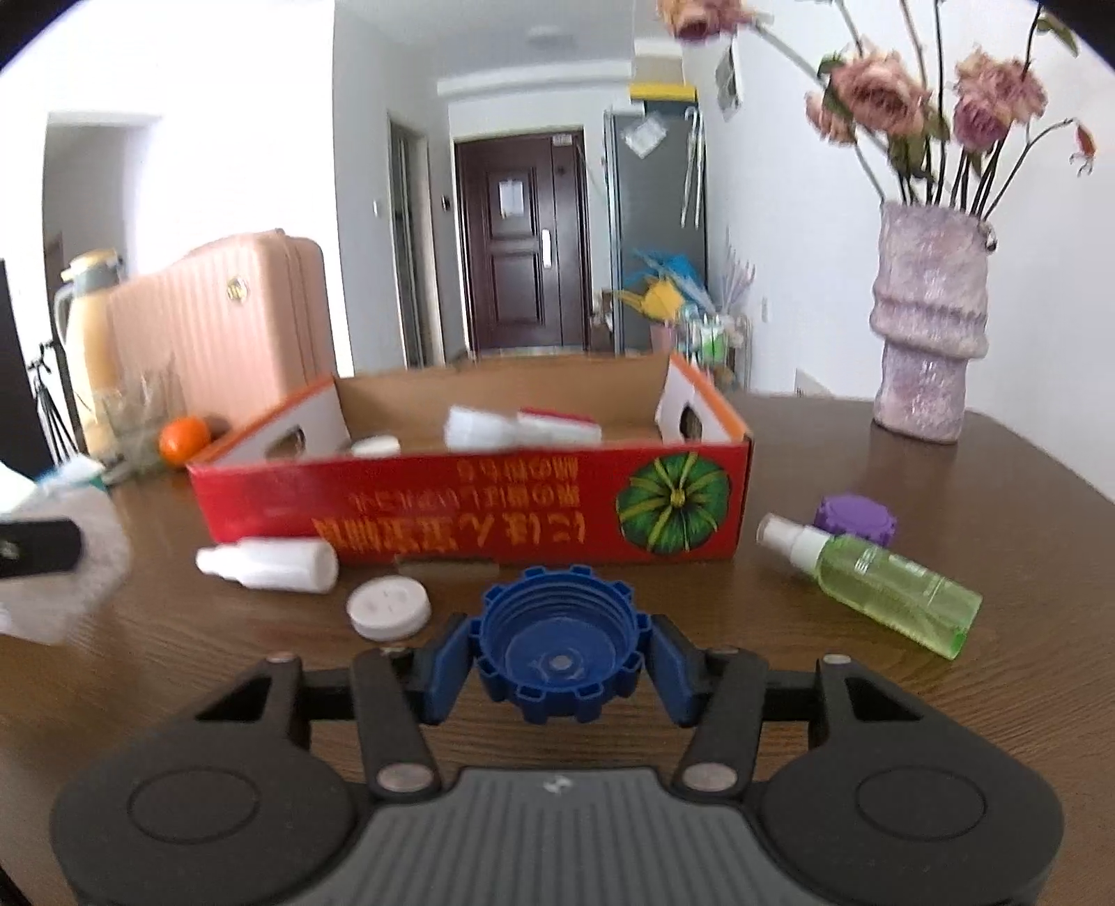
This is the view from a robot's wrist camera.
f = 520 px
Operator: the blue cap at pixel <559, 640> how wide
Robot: approximately 1.7 inches
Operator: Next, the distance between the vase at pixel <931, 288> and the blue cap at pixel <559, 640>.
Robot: approximately 19.1 inches
